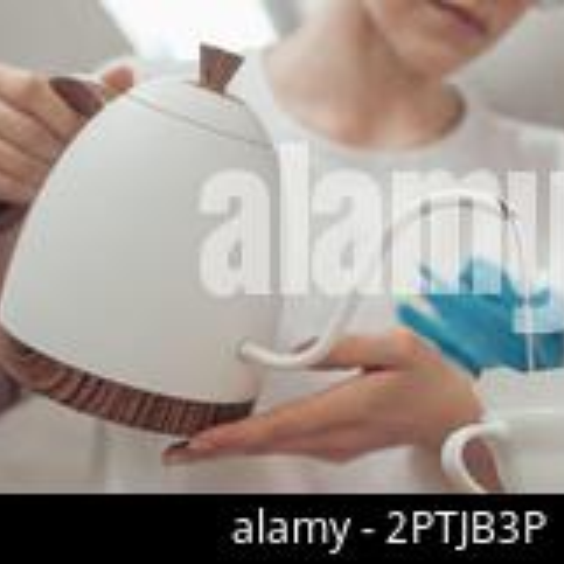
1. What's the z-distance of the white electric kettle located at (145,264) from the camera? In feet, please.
About 4.0 ft
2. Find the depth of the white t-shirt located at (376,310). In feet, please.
About 4.3 ft
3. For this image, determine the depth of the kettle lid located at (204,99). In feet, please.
About 4.1 ft
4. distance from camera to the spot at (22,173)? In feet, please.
About 4.1 ft
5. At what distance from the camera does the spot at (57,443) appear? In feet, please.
About 4.6 ft
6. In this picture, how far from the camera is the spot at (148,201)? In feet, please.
About 4.0 ft
